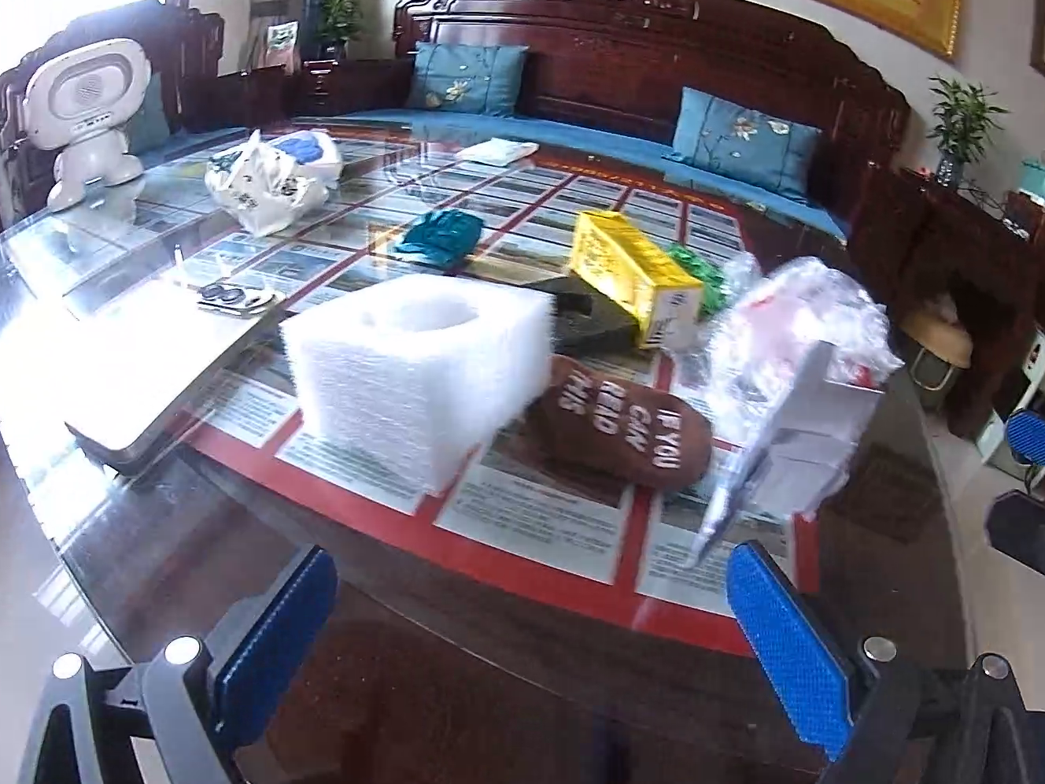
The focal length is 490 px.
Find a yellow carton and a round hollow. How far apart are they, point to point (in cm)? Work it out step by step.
Yellow carton: at (636, 276), depth ≈ 28.2 cm
Round hollow: at (427, 313), depth ≈ 18.8 cm
Difference across the image ≈ 11.4 cm
Depth difference = 28.2 − 18.8 = 9.4 cm
Distance = √(difference across the image² + depth difference²) = √(11.4² + 9.4²) = 14.8 cm
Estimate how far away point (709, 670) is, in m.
0.151
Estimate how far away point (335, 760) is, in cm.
11.1
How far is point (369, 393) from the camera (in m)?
0.166
